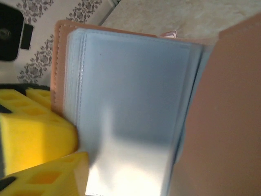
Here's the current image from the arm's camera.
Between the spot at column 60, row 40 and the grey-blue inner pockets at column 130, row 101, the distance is 2 inches.
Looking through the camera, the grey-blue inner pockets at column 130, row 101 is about 3 inches away.
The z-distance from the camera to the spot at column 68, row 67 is 3 inches.
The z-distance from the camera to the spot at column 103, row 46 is 3 inches.
